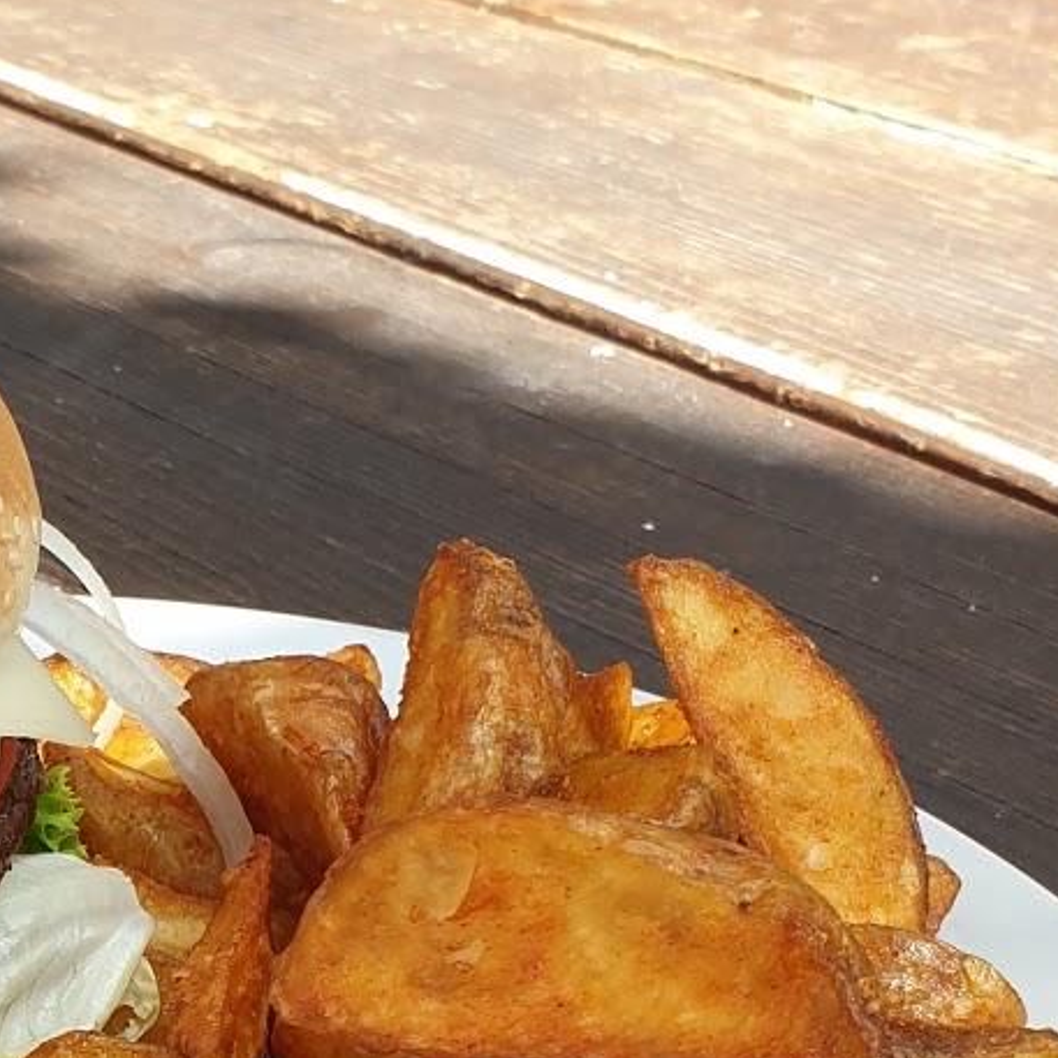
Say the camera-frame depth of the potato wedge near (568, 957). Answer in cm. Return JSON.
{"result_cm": 39}
